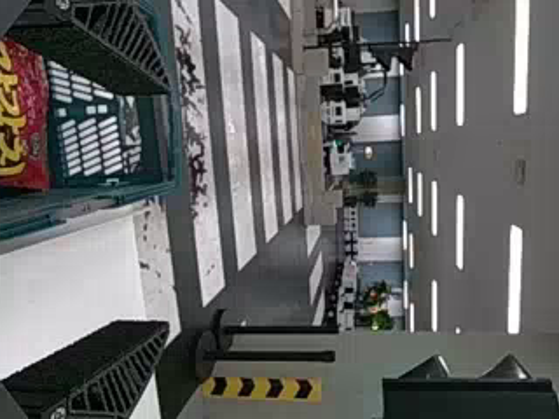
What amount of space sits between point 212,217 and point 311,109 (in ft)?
15.432

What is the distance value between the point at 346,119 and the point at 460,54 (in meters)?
3.735

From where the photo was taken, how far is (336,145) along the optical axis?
29.022 feet

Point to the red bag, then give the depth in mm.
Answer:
(23,119), 387 mm

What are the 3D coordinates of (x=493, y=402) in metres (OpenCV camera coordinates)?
(0.890, 0.807, 1.493)

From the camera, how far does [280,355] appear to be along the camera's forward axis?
238.6 cm

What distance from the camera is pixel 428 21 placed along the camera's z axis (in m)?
7.749

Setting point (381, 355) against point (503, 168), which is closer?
point (381, 355)

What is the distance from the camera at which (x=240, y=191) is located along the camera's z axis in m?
3.403

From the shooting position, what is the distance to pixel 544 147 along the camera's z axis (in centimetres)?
309.5

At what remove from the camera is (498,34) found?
13.354 ft

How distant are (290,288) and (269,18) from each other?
11.597 feet

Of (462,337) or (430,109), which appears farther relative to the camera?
(430,109)

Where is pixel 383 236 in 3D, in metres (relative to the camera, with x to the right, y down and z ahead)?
(3.669, 0.955, 13.077)

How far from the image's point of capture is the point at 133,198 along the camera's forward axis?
384 mm

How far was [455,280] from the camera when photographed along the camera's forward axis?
645.3 centimetres

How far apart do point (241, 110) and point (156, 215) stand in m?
1.725

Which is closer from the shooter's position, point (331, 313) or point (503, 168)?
point (503, 168)
